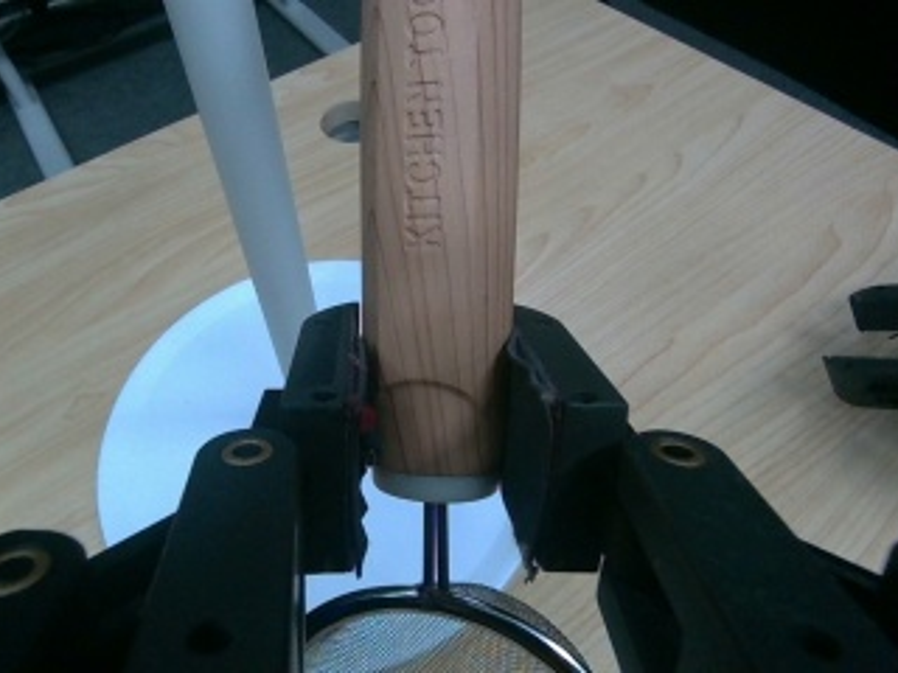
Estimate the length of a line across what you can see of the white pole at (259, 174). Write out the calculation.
Actual size ≈ 1.9 cm
Opposite edges: (224, 186), (288, 166)
Size in pixels = √((288 − 224)² + (186 − 166)²) = 67 px
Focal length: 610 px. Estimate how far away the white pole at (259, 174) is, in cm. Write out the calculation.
Distance = focal length × actual size / size in pixels = 610 × 1.9 / 67 = 17.3 cm
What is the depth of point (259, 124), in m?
0.159
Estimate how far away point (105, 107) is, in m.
1.481
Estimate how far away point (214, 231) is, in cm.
37.9
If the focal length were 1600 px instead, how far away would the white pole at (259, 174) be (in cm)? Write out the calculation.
Distance = focal length × actual size / size in pixels = 1600 × 1.9 / 67 = 45.4 cm
